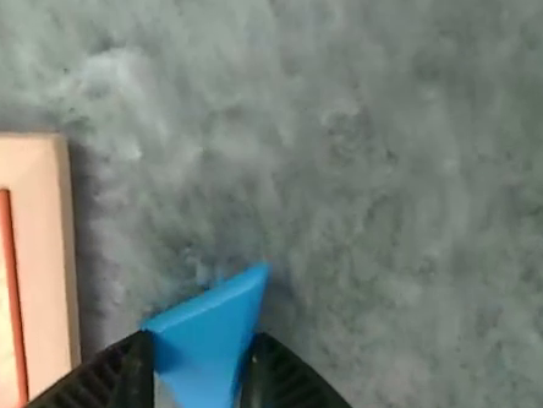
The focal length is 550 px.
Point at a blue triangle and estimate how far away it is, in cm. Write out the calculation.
Location: (209, 340)
Edges: (153, 335), (242, 359)
Size in the image = sqrt((242 - 153)^2 + (359 - 335)^2) = 92 px
Real size: about 2.0 cm
Depth = focal length * real size / size in the image = 550 * 2.0 / 92 = 12.0 cm
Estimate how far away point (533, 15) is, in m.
0.102
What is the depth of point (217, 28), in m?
0.105
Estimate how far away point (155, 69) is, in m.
0.107
